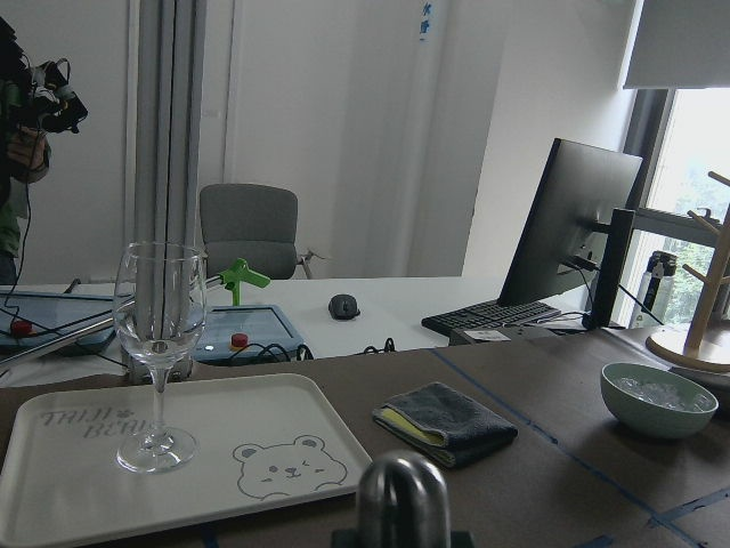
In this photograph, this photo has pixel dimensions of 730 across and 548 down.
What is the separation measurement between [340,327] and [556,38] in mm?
1922

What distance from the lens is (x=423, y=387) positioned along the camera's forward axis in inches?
26.77

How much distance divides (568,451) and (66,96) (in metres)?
1.15

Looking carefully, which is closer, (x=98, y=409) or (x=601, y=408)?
(x=98, y=409)

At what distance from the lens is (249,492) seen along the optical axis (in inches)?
18.22

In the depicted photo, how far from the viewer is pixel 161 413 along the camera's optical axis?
49.3 cm

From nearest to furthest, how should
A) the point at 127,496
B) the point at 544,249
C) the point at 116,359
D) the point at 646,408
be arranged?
the point at 127,496 → the point at 646,408 → the point at 116,359 → the point at 544,249

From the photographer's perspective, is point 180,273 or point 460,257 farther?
point 460,257

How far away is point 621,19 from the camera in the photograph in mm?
2548

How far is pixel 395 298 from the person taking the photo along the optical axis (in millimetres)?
1431

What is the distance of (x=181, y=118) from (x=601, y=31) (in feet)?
8.37

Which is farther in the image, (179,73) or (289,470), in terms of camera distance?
(179,73)

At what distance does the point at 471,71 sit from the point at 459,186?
1.681 feet

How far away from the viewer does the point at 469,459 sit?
0.55 metres

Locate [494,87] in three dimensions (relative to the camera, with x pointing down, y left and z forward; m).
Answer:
(-0.819, -0.556, 2.290)

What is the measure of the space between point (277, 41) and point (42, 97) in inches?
60.47

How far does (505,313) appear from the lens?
1367 millimetres

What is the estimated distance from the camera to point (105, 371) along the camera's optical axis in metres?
0.85

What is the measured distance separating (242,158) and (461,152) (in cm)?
103.7

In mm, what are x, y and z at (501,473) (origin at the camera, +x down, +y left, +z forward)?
(201, -139, 543)

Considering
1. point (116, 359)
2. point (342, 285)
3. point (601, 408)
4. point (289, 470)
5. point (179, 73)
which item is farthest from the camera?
point (342, 285)

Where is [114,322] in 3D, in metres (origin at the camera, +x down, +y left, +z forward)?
(0.039, 0.214, 0.453)

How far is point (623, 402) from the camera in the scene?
0.64 m
